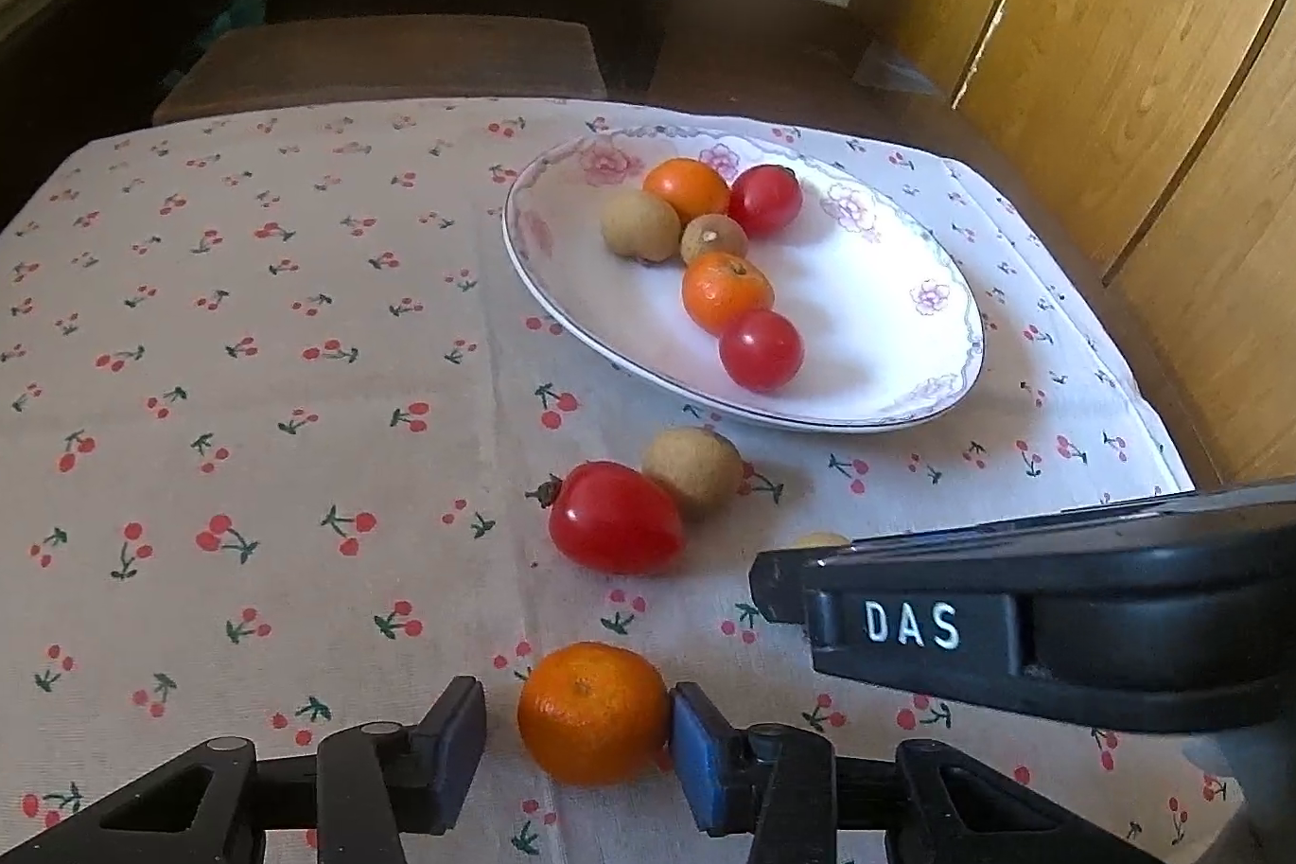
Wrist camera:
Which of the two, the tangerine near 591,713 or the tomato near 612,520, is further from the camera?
The tomato
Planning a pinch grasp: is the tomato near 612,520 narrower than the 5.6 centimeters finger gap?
Yep
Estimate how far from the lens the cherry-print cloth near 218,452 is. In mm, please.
197 millimeters
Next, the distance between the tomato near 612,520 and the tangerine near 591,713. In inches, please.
2.2 inches
